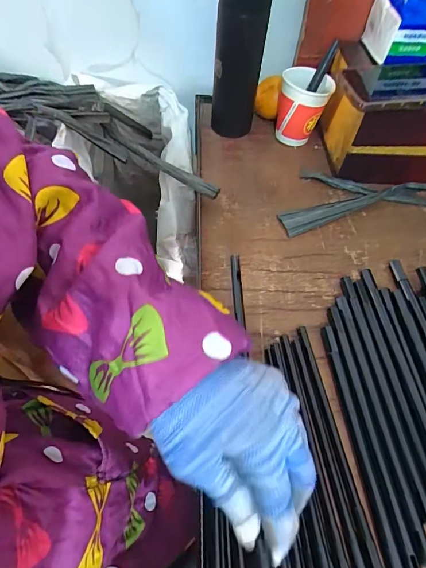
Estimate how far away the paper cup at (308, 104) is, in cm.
51.4
